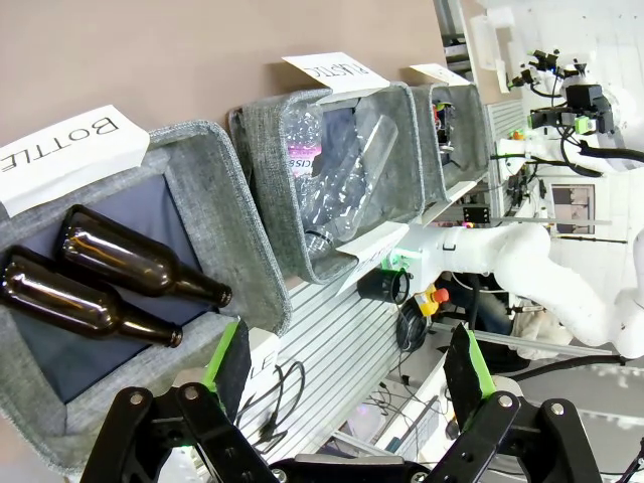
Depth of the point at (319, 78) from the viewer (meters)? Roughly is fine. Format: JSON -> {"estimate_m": 0.40}
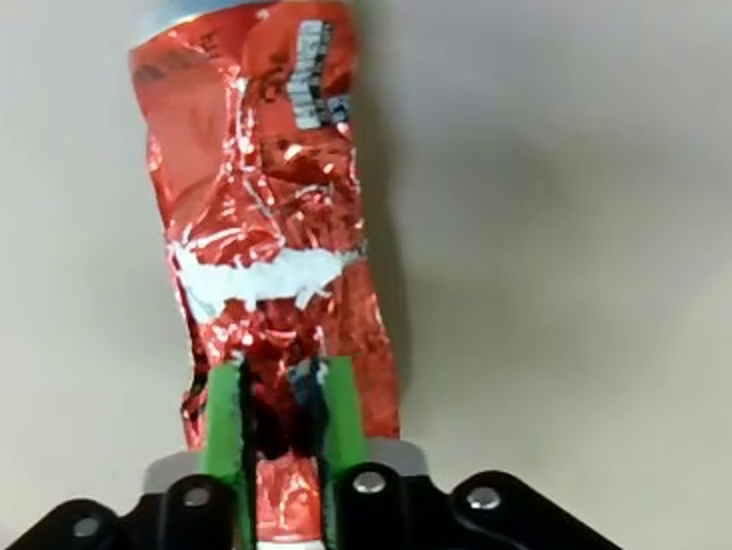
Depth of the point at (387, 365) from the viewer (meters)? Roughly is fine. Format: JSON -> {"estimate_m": 0.17}
